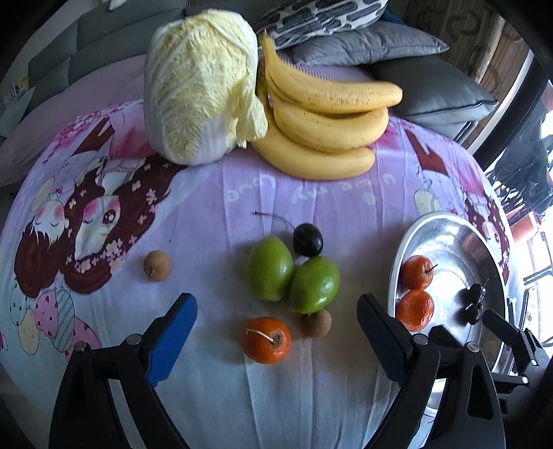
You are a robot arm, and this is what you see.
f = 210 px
Q1. What depth does the camera see point [281, 83] at? Tell me briefly.
A1. The range from the camera to point [281, 83] is 16.1 cm.

Q2. So how far away from us is point [182, 238] in this picture? Tell me briefly.
A2. The picture puts point [182, 238] at a depth of 18.7 cm.

Q3. Let me know the depth of point [206, 302]. Tell me briefly.
A3. The distance from the camera to point [206, 302] is 16.6 cm.

Q4. What's the distance between point [182, 238] and point [206, 302]? Answer in a sentence.
A4. A straight line from point [182, 238] to point [206, 302] would be 6.5 cm long.

Q5. Distance of point [179, 227] from the lens? Tell me briefly.
A5. Point [179, 227] sits 19.1 cm from the camera.

Q6. For the log: distance between point [348, 247] and point [206, 153]? Answer in a sentence.
A6. Point [206, 153] lies at a distance from point [348, 247] of about 17.1 cm.

